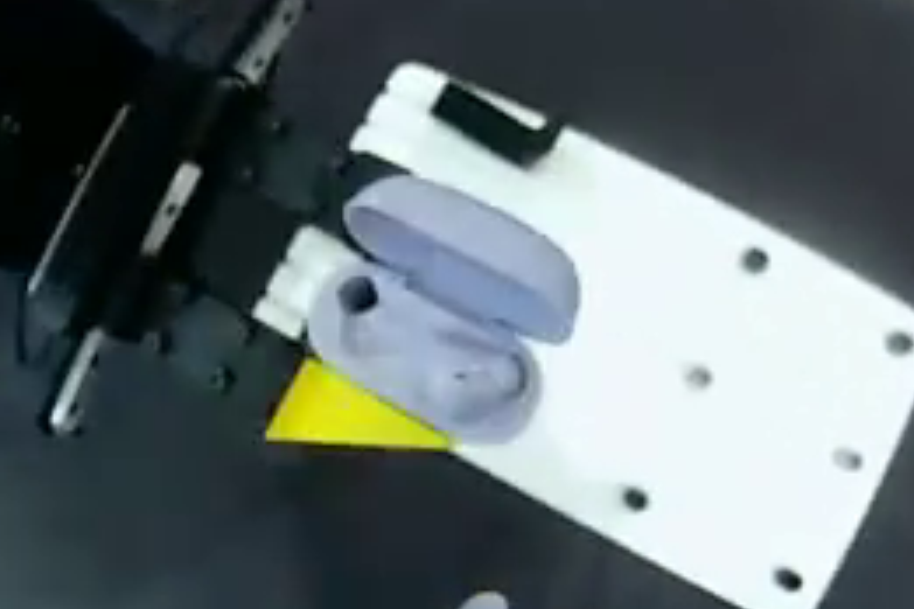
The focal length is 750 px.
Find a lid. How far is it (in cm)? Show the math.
Position in the image: (464, 253)
Edge pixels: (351, 203), (577, 305)
Apparent span = √((577 − 351)² + (305 − 203)²) = 248 px
Physical span ≈ 4.6 cm
Depth = focal length × physical span ÷ apparent span = 750 × 4.6 ÷ 248 = 13.9 cm
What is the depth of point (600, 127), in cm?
34.0
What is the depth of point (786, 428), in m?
0.311
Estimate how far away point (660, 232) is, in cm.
32.6
